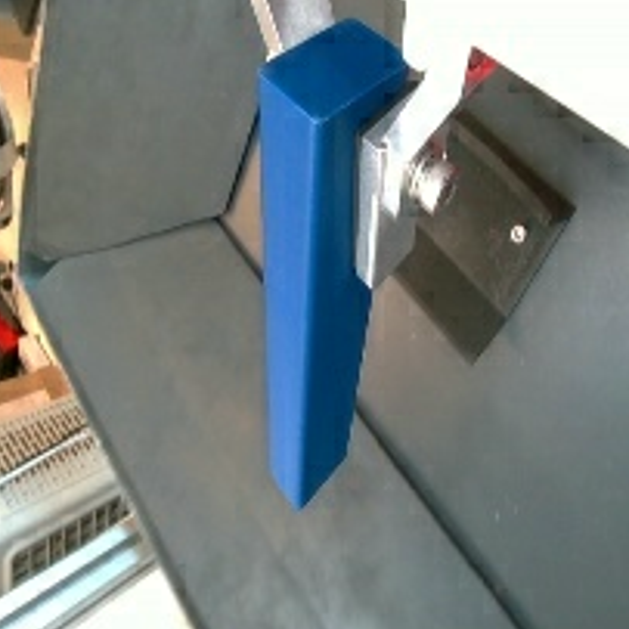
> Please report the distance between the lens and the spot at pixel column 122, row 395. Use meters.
0.509
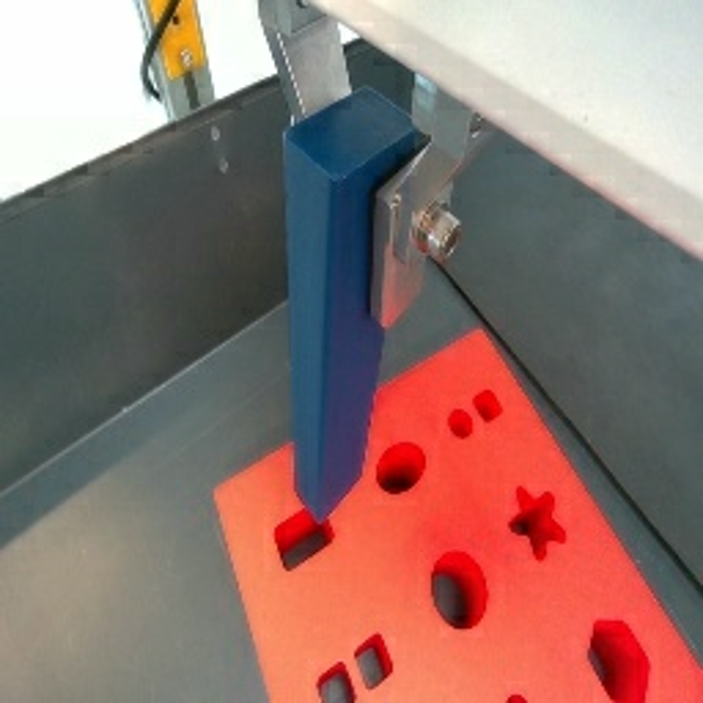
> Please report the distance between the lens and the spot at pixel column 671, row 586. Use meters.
0.317
